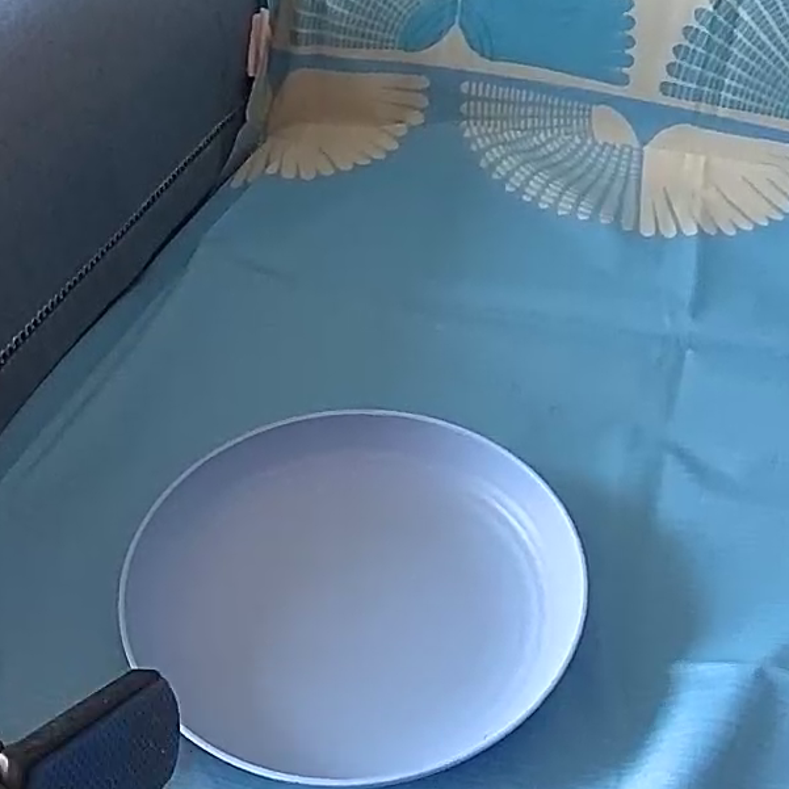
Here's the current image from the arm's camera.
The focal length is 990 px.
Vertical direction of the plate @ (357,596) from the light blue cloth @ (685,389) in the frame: down
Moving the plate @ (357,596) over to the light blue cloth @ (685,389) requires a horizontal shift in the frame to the right.
